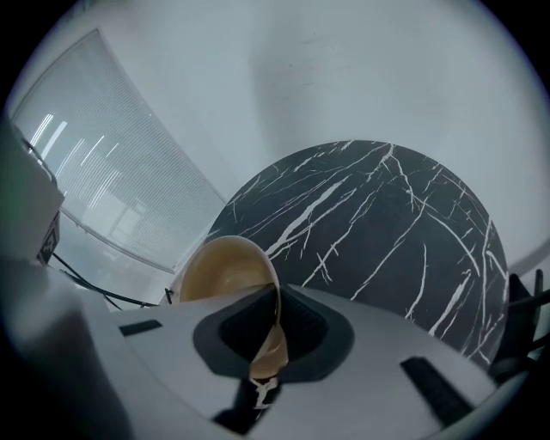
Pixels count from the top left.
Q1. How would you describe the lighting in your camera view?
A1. The lighting is rather dim and cool, with dark corners around the round fisheye view.

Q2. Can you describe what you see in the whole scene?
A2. A round black table with white marble-like veins stands in front of a pale background, with a tan, rounded bowl-like object near its left edge. A light grey part of the gripper with dark pieces fills the bottom of the view. On the left there is a translucent-looking panel with bright reflections and some dark cables.

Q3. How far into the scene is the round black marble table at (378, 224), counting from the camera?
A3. About 8.4 inches from the camera.

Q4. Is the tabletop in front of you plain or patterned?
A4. Patterned, with white veins

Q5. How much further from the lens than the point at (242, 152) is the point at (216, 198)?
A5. The point at (216, 198) sits 17.0 inches further back.

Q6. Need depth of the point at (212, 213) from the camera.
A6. Somewhere near 56.0 inches.

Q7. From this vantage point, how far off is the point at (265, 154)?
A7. It's 32.1 inches away.

